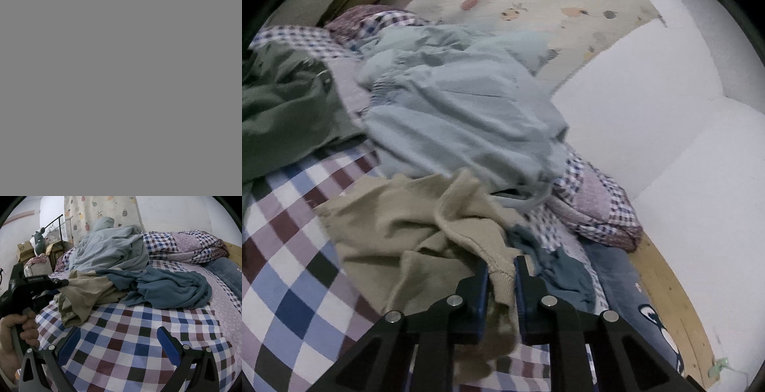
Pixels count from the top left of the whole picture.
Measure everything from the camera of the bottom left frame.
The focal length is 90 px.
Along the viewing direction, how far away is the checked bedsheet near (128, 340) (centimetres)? 16.8
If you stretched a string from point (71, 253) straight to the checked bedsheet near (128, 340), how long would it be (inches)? 37.9
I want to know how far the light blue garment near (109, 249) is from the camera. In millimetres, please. 356
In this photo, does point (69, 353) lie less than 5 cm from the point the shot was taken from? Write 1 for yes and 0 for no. 0
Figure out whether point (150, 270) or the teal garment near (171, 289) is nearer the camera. teal garment near (171, 289)
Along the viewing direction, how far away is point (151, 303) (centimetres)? 24.5
